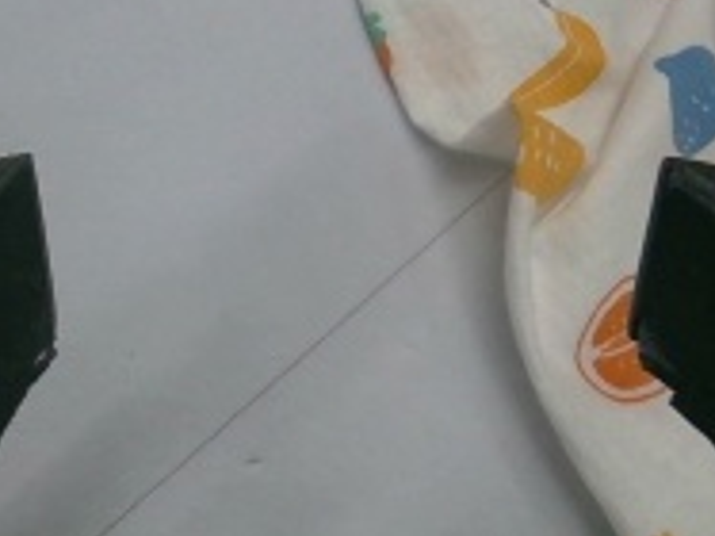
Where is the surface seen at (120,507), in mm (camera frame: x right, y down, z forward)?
(-40, 40, 134)

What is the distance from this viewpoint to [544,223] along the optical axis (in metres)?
0.184

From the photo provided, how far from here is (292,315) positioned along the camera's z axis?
0.528ft

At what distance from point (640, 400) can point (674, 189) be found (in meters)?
0.086

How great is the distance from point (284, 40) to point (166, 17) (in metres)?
0.028

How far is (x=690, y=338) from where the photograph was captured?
9.9 centimetres

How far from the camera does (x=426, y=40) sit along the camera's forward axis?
20.5 centimetres

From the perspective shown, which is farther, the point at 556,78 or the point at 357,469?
the point at 556,78

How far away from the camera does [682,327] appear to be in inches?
3.93

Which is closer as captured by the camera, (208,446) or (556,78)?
(208,446)

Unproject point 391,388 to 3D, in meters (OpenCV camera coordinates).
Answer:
(0.006, 0.023, 0.161)

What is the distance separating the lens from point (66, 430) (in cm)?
13.7

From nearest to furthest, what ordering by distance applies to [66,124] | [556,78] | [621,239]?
[66,124]
[621,239]
[556,78]

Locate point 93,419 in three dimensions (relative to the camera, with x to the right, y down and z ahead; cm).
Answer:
(-4.6, 2.6, 13.9)

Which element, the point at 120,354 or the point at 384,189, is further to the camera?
the point at 384,189

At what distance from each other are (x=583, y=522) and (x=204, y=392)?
0.076 metres

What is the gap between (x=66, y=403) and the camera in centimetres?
13.9

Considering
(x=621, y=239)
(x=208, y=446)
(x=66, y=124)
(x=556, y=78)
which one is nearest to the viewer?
(x=208, y=446)

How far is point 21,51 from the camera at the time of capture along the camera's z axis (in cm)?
16.9

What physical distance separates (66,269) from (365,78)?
0.277 feet

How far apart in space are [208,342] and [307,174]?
4.5 centimetres

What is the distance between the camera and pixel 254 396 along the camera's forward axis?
0.151m

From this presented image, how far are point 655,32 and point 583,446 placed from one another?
12.2 cm
